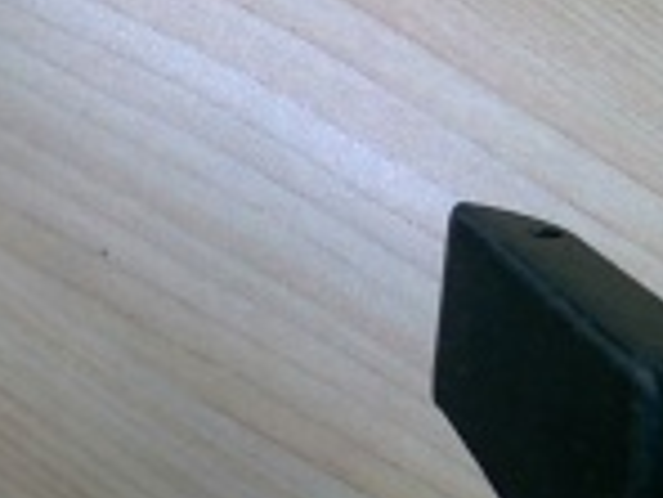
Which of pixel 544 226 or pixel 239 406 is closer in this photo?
pixel 544 226

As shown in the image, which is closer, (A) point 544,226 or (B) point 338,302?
(A) point 544,226

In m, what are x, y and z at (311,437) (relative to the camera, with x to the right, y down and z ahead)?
(-0.004, 0.031, 0.165)

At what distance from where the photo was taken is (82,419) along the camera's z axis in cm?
15.3

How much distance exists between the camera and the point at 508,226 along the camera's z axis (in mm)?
101

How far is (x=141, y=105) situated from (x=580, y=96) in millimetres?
82

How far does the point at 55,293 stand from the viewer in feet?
0.510

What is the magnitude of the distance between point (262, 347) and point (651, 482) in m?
0.094

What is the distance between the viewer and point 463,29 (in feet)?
0.617

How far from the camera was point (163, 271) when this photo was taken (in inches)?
6.37

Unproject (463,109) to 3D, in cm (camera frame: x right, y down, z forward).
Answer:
(2.3, -2.5, 18.5)

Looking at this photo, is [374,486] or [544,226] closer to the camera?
[544,226]

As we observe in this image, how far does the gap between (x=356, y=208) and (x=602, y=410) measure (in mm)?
98

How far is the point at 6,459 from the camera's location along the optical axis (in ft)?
0.486

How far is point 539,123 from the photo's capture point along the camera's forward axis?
0.189m

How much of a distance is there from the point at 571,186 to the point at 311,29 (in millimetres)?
55

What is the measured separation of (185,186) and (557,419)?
9.3cm

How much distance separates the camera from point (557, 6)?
195mm

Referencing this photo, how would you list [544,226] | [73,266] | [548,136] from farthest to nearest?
[548,136] > [73,266] > [544,226]

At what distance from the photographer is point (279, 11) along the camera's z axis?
0.177 m

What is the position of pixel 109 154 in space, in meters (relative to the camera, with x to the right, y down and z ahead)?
(-0.038, -0.016, 0.162)

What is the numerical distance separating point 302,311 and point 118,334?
1.24 inches

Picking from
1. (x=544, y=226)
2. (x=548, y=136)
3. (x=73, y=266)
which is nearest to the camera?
(x=544, y=226)
